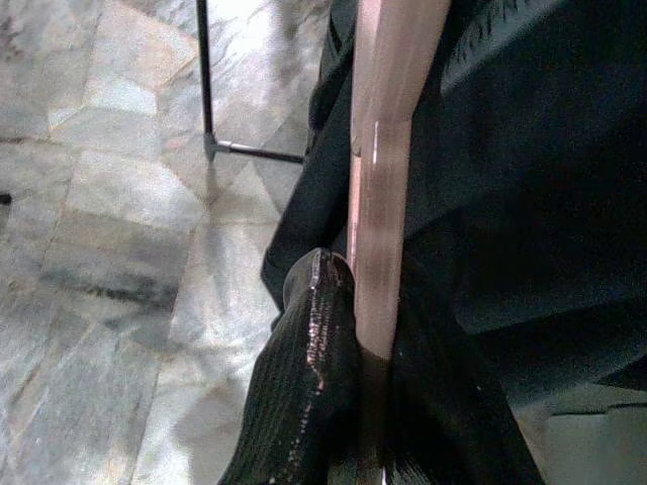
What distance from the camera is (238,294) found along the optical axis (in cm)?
77.4

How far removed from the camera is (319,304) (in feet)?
0.219

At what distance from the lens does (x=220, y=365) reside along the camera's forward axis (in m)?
0.718

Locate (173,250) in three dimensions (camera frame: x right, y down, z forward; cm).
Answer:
(-29.2, 2.1, 80.4)

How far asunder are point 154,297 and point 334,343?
30.53 inches

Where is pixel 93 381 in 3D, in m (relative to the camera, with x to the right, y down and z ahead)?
(-0.388, 0.240, 0.696)

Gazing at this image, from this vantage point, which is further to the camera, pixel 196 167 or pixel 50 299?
pixel 196 167

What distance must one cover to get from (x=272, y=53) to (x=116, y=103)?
1.306ft

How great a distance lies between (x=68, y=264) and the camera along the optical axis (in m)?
0.781

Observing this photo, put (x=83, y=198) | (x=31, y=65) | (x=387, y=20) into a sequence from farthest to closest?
(x=31, y=65), (x=83, y=198), (x=387, y=20)

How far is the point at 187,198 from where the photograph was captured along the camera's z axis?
2.803 ft

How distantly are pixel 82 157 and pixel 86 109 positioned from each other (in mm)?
131

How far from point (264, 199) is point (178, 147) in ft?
0.766

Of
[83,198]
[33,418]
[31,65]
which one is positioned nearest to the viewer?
[33,418]

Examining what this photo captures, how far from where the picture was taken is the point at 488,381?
0.197 ft

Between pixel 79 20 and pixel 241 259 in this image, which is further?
pixel 79 20

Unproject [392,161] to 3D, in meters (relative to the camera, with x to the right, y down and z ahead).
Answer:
(0.011, -0.012, 0.062)

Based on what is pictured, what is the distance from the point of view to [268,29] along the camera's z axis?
1.092 metres

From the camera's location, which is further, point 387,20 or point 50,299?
point 50,299

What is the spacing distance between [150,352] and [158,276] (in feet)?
0.463

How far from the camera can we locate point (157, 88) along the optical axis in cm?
97.5

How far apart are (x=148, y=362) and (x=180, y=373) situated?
0.061 metres

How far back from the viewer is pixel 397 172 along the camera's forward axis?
6.2 cm
